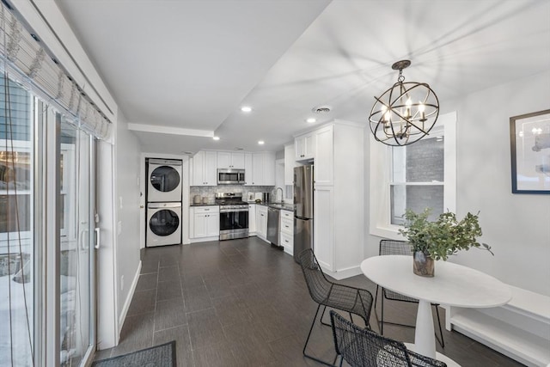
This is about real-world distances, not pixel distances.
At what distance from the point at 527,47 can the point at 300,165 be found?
3.04 meters

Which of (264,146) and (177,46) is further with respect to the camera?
(264,146)

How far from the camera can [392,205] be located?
11.1 ft

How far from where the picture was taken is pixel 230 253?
15.1 ft

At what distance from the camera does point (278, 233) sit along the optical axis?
193 inches

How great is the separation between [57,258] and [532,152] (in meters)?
3.56

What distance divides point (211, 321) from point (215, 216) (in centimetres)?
338

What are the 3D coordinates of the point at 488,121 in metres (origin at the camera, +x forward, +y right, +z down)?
(2.23, 2.13, -0.62)

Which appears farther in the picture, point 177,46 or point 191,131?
point 191,131

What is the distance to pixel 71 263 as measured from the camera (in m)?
1.47

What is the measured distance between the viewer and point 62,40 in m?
1.00

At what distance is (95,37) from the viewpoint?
3.80 ft

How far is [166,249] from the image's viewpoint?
4.84 metres

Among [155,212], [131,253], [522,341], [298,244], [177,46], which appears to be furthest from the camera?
[155,212]

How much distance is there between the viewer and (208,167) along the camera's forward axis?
18.9 ft

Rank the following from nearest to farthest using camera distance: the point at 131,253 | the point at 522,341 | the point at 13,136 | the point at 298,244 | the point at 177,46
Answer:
the point at 13,136, the point at 177,46, the point at 522,341, the point at 131,253, the point at 298,244

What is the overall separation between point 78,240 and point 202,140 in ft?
7.02

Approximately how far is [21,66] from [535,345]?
3496mm

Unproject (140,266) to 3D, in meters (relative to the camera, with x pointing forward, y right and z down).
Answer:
(3.74, -2.25, 1.38)

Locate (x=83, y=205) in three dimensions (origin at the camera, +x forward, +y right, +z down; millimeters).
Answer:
(1685, -1440, 168)

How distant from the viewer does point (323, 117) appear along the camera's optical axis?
3.13 metres

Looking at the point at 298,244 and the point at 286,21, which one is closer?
the point at 286,21

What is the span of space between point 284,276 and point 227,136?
269 centimetres
